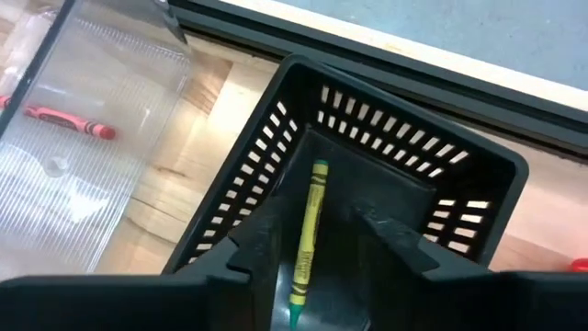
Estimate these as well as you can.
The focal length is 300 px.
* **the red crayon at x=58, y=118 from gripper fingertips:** 20.4 cm
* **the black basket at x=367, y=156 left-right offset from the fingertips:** right 3.4 cm
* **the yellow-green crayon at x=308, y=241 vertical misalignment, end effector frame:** down 4.2 cm
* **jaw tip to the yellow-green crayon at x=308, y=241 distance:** 6.1 cm
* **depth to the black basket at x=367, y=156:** 17.5 cm
